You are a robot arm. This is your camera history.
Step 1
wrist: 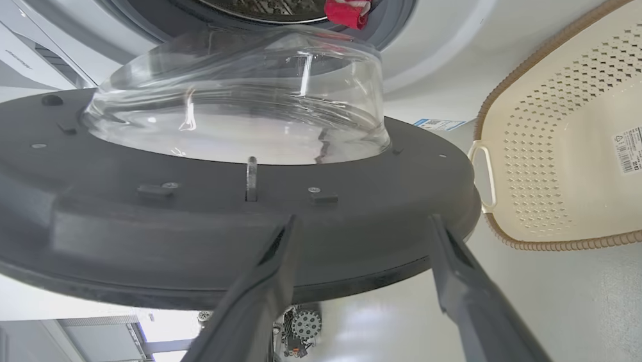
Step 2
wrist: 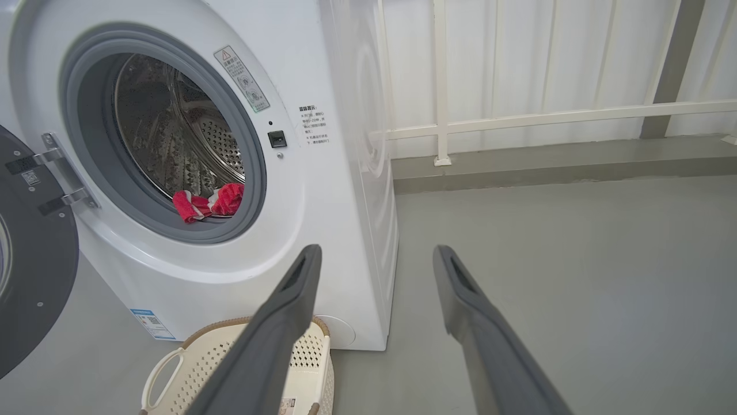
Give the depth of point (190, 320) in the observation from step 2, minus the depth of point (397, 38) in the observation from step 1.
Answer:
21.6 cm
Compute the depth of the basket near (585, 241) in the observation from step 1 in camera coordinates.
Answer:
approximately 28.9 cm
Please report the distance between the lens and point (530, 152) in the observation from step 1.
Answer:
approximately 47.0 cm
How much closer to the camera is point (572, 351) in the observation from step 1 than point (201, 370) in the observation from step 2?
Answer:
13.0 cm
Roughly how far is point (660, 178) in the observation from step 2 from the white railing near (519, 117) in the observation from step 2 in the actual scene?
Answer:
approximately 55.6 cm
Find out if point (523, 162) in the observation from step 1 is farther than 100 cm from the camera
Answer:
no
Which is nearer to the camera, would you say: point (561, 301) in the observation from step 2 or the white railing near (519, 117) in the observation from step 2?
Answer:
point (561, 301) in the observation from step 2
